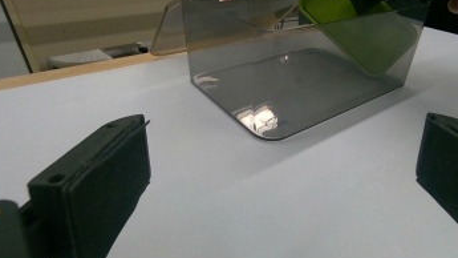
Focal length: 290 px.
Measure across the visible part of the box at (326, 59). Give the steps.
Actual span ≈ 25.0 cm
Endpoints: (191, 67), (413, 54)
Span in the image = √((413 - 191)² + (67 - 54)²) = 222 px
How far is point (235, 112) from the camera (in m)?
0.269
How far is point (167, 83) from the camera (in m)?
0.346
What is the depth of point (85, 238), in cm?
6.3
